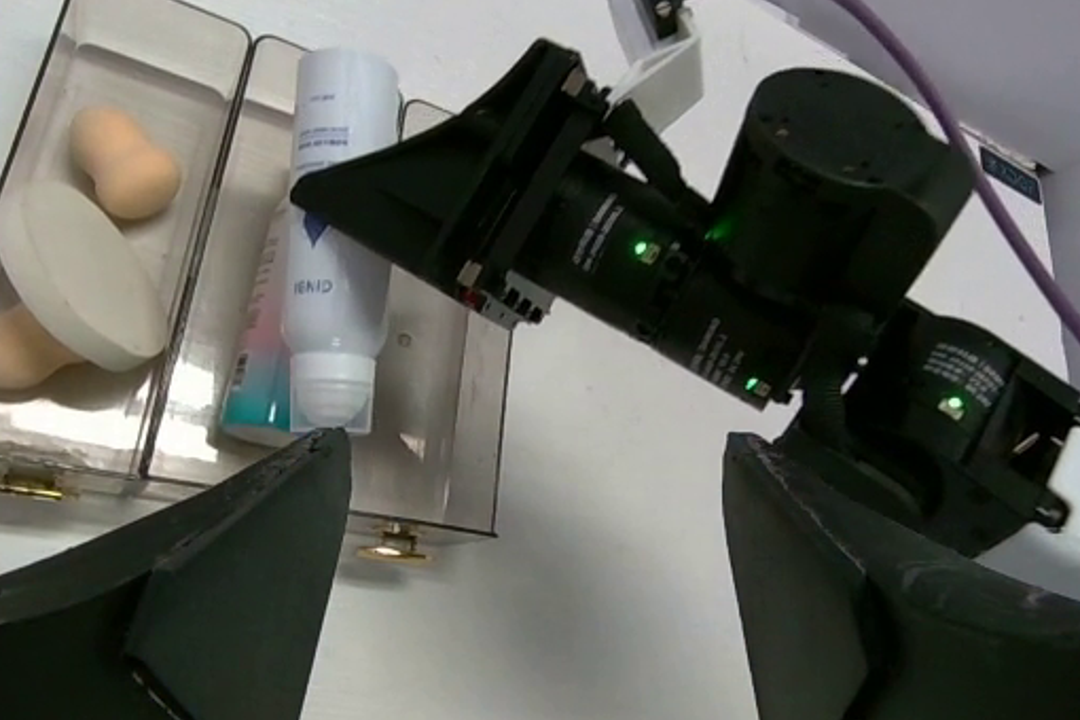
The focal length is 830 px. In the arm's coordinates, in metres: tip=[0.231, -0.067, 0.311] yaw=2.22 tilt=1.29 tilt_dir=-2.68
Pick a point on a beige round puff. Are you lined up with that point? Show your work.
Beige round puff: at (81, 272)
Where the gripper would land if lowered straight down: (203, 576)
Gap right in the picture ≈ -0.075 m
Gap up in the picture ≈ 0.112 m
Picture right, in the arm's axes = (cos(yaw), sin(yaw)) = (cos(2.22), sin(2.22)) = (-0.605, 0.797)
Picture up, in the arm's axes = (-sin(yaw), cos(yaw)) = (-0.797, -0.605)
Move = gap right × picture right + gap up × picture up = -0.075 × (-0.605, 0.797) + 0.112 × (-0.797, -0.605) = (-0.044, -0.128) m
New position = tip + move = (0.231, -0.067) + (-0.044, -0.128) = (0.187, -0.195) m
Distance to move = √((-0.044)² + (-0.128)²) = 0.135 m
Lined up (within 0.02 m)? 0.135 ≥ 0.02, so no
